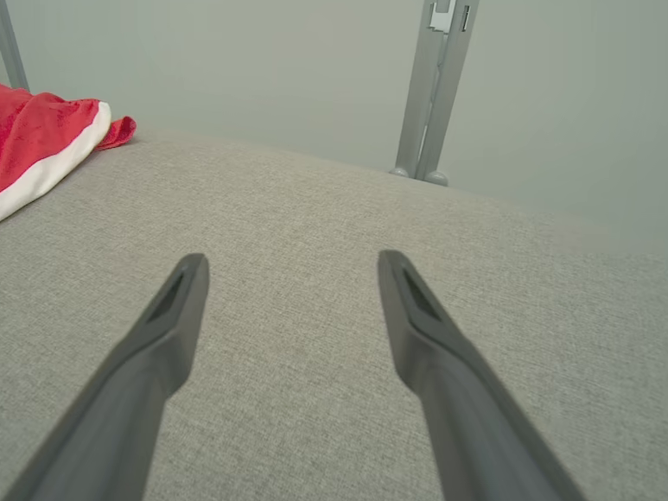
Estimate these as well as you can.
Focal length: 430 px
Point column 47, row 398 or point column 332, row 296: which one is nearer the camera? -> point column 47, row 398
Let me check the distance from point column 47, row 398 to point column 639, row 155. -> 76.3 centimeters
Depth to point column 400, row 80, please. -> 69.8 centimeters
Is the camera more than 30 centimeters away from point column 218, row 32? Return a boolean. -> true
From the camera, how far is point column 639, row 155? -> 65.1 centimeters
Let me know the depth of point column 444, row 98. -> 69.8 centimeters
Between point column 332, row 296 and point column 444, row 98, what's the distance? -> 53.6 centimeters
